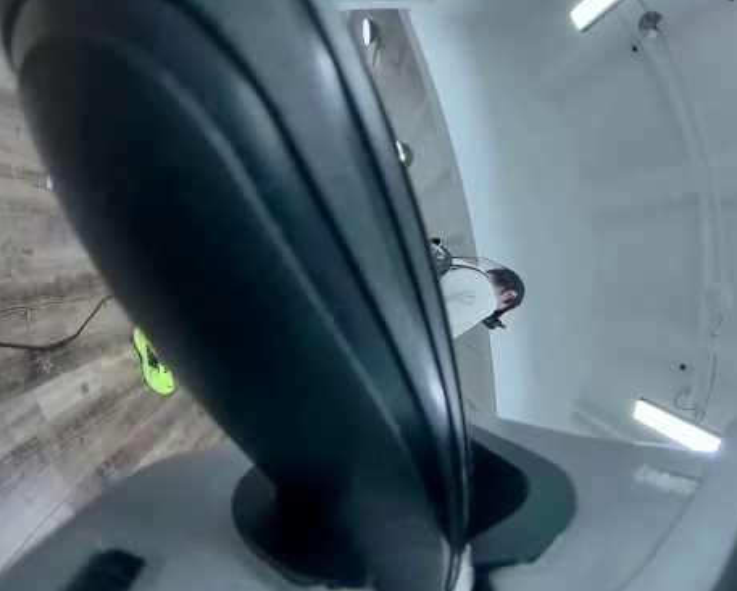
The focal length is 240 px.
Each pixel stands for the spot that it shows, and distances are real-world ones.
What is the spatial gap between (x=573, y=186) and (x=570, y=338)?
6.229 feet

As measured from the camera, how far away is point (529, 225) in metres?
2.209

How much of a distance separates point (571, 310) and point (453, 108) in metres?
2.706

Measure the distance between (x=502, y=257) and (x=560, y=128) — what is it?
1.804m

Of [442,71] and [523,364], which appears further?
[523,364]

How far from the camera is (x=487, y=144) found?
6.666 feet

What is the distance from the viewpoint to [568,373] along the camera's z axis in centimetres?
260.0

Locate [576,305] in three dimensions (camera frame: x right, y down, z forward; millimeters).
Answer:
(2575, 148, 2410)

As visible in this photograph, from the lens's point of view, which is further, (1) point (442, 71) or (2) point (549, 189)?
(2) point (549, 189)

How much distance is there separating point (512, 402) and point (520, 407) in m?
0.187

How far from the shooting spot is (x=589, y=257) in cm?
222.6

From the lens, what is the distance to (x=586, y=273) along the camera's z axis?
228.0cm

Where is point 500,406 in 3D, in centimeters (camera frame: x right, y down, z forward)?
(160.2, 138.2, 259.3)

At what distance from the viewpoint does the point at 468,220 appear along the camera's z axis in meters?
2.146

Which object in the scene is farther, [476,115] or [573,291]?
[573,291]

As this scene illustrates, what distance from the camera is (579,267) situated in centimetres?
230.0

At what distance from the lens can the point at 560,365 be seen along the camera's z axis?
2.578 meters

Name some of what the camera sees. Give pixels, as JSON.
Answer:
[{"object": "black curved handle", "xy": [226, 238]}]
